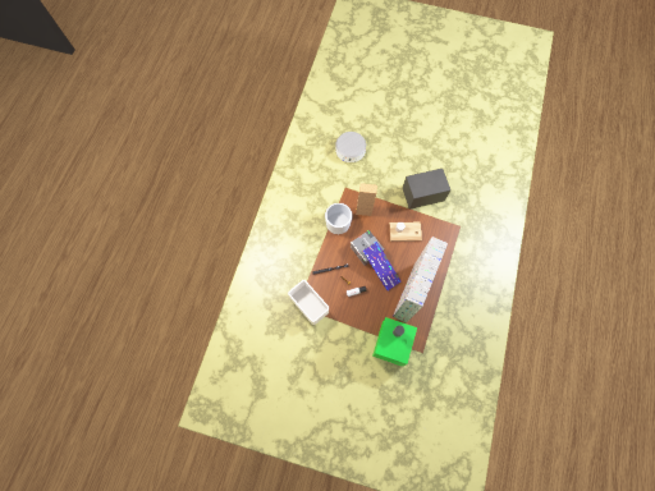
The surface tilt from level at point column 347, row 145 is 0°.
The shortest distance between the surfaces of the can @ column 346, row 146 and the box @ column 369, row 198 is 5.3 in.
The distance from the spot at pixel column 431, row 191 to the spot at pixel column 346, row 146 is 10.6 in.
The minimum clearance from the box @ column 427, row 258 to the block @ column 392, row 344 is 0.7 in.
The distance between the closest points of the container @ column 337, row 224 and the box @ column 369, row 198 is 0.8 in.
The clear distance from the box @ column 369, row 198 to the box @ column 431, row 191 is 3.8 in.
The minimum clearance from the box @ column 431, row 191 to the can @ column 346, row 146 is 5.6 in.
